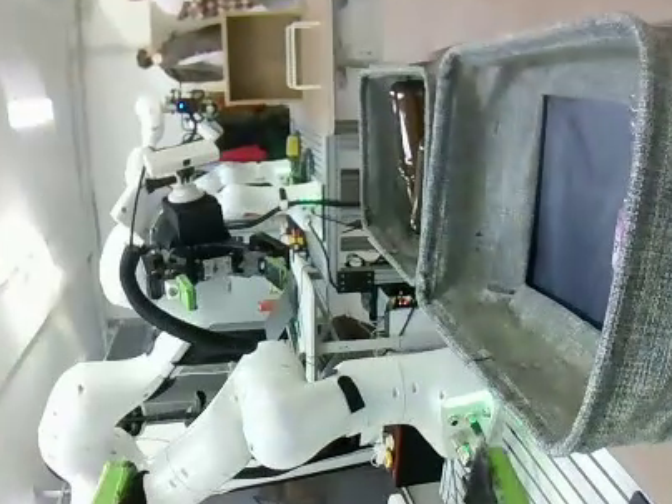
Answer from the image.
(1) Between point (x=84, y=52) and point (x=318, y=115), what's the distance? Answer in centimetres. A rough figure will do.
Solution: around 356 cm
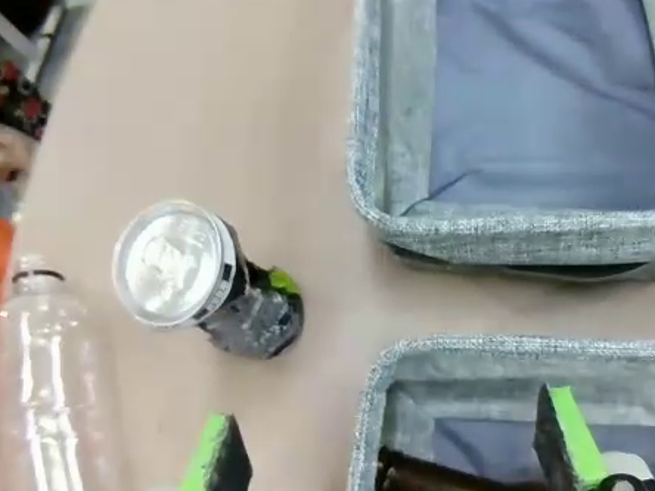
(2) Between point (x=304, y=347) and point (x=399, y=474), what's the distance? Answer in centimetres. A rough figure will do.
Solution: around 10 cm
